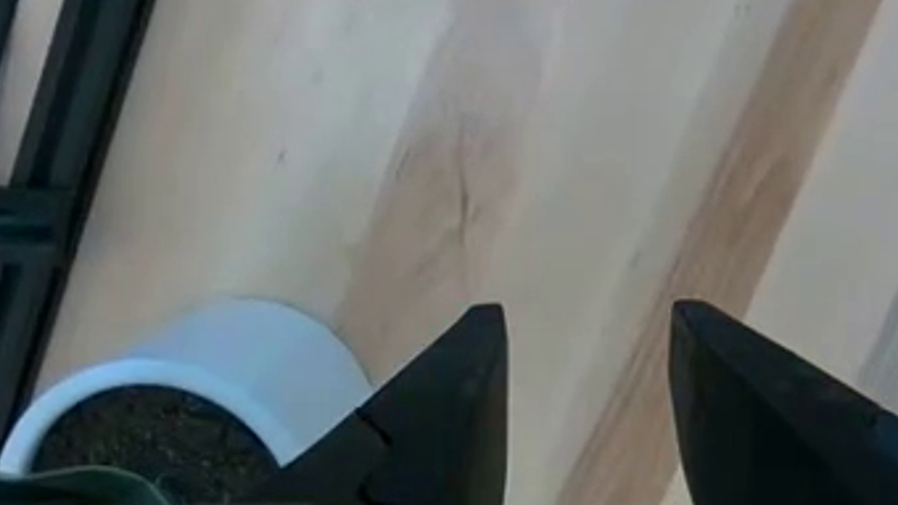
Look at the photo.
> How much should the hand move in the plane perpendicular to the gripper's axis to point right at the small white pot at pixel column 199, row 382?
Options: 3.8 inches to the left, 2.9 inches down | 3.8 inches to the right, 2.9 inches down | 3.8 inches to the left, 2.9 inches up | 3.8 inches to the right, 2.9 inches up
3.8 inches to the left, 2.9 inches down
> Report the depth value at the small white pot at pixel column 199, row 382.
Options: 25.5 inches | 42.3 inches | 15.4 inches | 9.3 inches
9.3 inches
